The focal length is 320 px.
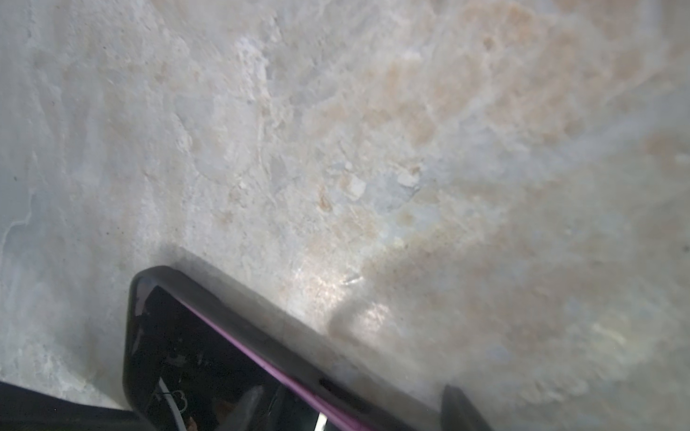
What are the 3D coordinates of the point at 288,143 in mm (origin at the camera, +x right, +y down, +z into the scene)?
(-19, -22, 104)

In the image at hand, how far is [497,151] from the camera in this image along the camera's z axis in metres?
0.08

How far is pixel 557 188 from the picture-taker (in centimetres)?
7.4

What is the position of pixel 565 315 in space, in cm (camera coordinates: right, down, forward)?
(5.6, 2.4, 7.7)

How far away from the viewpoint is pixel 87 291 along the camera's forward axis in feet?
0.56

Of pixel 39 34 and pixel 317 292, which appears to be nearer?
pixel 317 292

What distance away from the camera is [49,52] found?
0.493ft

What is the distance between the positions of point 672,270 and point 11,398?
230mm

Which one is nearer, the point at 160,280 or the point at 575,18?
the point at 575,18

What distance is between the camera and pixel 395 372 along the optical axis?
0.10 metres

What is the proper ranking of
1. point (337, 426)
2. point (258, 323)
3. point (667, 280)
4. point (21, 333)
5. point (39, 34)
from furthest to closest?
point (21, 333), point (39, 34), point (258, 323), point (337, 426), point (667, 280)

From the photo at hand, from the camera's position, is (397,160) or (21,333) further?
(21,333)

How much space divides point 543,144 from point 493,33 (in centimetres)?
2.8

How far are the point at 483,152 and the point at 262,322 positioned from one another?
0.312ft

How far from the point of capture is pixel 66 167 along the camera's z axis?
0.522 ft

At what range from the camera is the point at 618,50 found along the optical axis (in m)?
0.07

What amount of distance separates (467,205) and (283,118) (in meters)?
0.06

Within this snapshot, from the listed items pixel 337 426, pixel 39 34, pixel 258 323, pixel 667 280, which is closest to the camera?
pixel 667 280

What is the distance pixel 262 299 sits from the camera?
0.12 m

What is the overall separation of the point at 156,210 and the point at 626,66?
0.521ft

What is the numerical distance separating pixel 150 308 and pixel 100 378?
92 mm

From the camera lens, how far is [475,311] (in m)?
0.09

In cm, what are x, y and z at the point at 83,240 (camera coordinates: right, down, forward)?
(-13.3, 1.2, 16.3)
